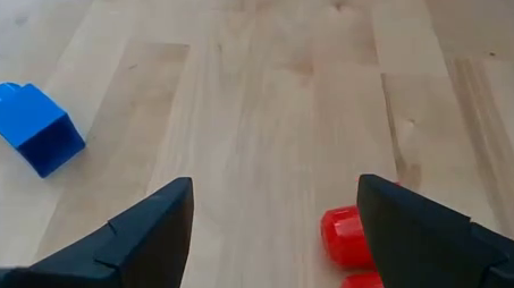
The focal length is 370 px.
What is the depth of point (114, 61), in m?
0.272
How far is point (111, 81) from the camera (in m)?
0.260
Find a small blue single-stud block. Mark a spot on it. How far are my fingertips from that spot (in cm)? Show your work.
Where the fingertips would meet: at (274, 199), depth ≈ 11.0 cm
Small blue single-stud block: at (22, 112), depth ≈ 20.2 cm
Forward = object depth - fingertip depth = 20.2 - 11.0 = 9.2 cm
Right of the fingertips ≈ -13.1 cm
Down from the fingertips ≈ -3.2 cm
Total distance = √(forward² + right² + down²) = √(9.2² + (-13.1)² + (-3.2)²) = 16.3 cm
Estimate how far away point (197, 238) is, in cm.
19.0
